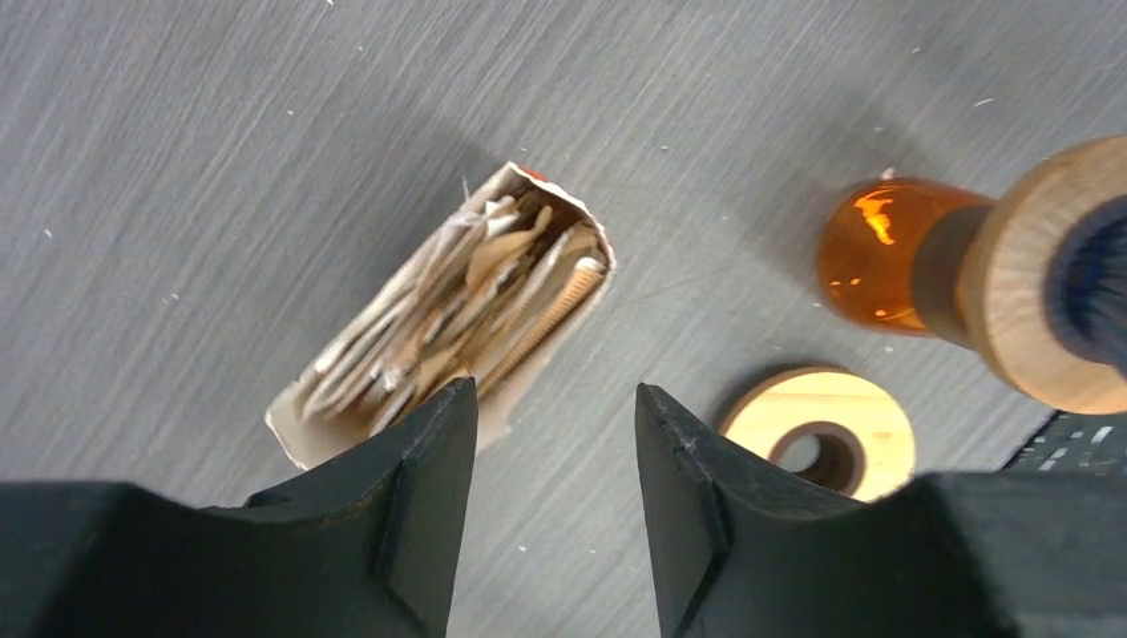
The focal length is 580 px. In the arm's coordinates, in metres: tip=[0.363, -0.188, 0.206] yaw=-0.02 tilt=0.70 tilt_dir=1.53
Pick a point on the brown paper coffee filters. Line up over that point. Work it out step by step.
Brown paper coffee filters: at (467, 294)
Where the gripper would land: (552, 344)
Error right in the image ≈ -0.028 m
Error up in the image ≈ 0.020 m
Image right, in the arm's axes = (cos(yaw), sin(yaw)) = (cos(-0.02), sin(-0.02)) = (1.000, -0.020)
Image up, in the arm's axes = (-sin(yaw), cos(yaw)) = (0.020, 1.000)
Move = error right × image right + error up × image up = -0.028 × (1.000, -0.020) + 0.020 × (0.020, 1.000) = (-0.028, 0.021) m
Target = tip + move = (0.363, -0.188) + (-0.028, 0.021) = (0.335, -0.167) m
Length of the move = √((-0.028)² + 0.021²) = 0.035 m
Already lined up (within 0.02 m)? 0.035 ≥ 0.02, so no
